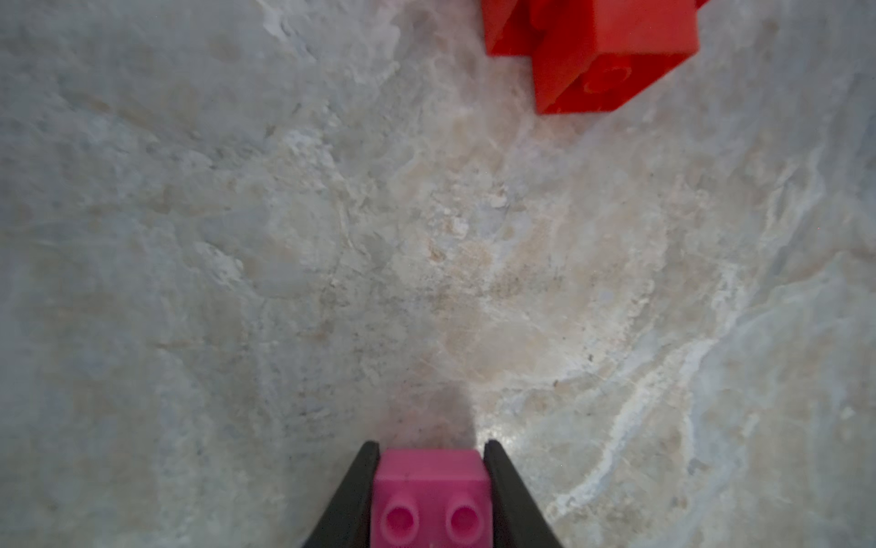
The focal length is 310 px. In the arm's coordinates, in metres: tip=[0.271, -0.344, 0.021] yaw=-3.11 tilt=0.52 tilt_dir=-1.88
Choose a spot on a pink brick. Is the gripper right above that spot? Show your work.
Pink brick: at (430, 503)
Where the gripper would land: (432, 452)
Error right in the image ≈ -0.003 m
Error up in the image ≈ -0.003 m
Image right, in the arm's axes = (cos(yaw), sin(yaw)) = (cos(-3.11), sin(-3.11)) = (-1.000, -0.032)
Image up, in the arm's axes = (-sin(yaw), cos(yaw)) = (0.032, -1.000)
Move = error right × image right + error up × image up = -0.003 × (-1.000, -0.032) + (-0.003) × (0.032, -1.000) = (0.003, 0.003) m
New position = tip + move = (0.271, -0.344) + (0.003, 0.003) = (0.274, -0.341) m
Distance to move = √(0.003² + 0.003²) = 0.004 m
Lined up (within 0.02 m)? 0.004 < 0.02, so yes
